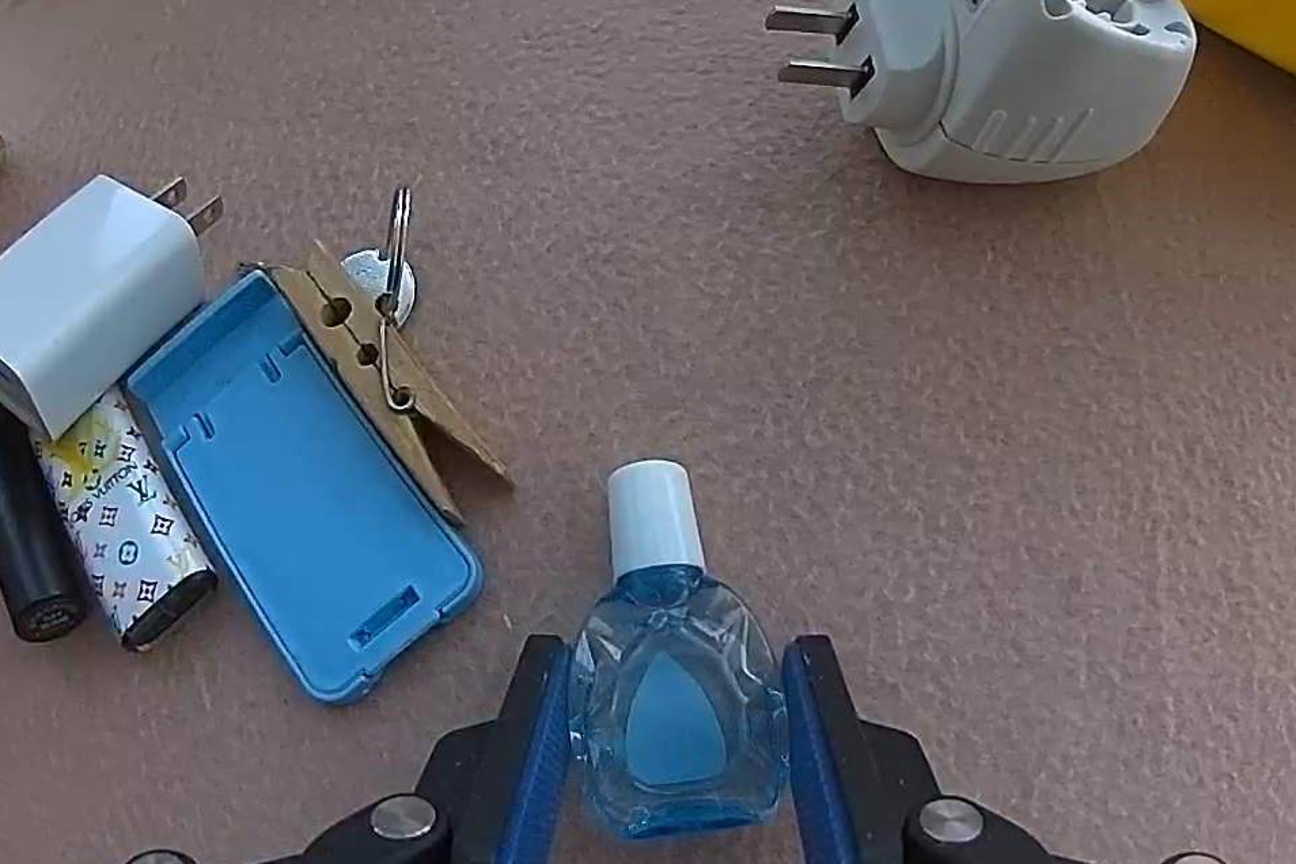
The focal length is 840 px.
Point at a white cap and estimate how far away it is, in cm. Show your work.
Location: (652, 496)
Edges: (610, 523), (694, 510)
Apparent size = sqrt((694 - 610)^2 + (523 - 510)^2) = 85 px
Actual size ≈ 1.3 cm
Distance from the camera = focal length * actual size / apparent size = 840 * 1.3 / 85 = 12.8 cm
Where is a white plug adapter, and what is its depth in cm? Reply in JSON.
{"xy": [1014, 42], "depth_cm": 11.9}
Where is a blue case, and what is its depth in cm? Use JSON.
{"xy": [304, 503], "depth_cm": 13.2}
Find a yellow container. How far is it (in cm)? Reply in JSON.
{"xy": [1279, 18], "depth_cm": 13.3}
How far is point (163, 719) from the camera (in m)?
0.122
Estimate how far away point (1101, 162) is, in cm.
14.2
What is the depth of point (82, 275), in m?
0.123
